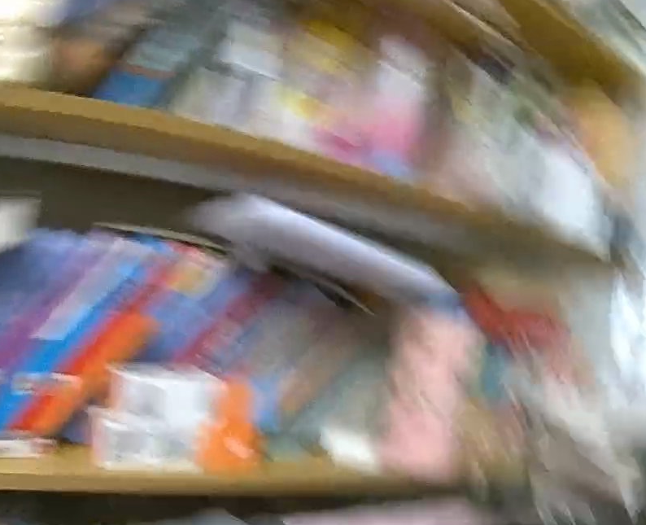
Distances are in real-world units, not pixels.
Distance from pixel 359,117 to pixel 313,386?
Approximately 29.1 centimeters.
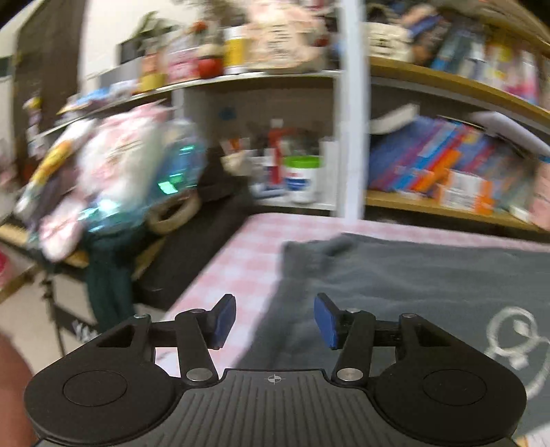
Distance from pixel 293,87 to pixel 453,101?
Approximately 45.8 centimeters.
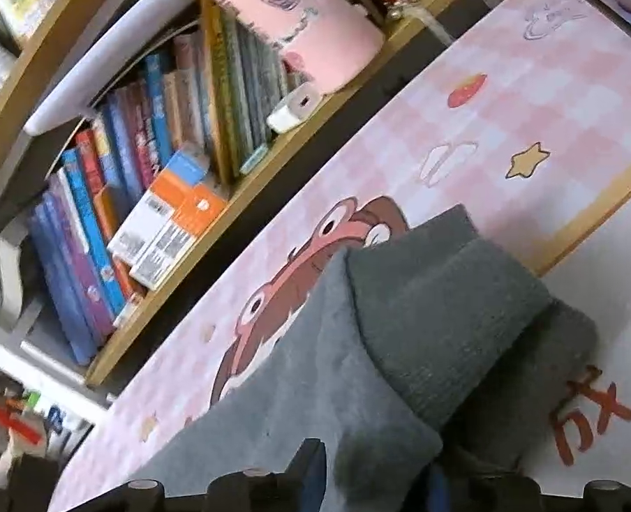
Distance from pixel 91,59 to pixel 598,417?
Approximately 49.0 centimeters.
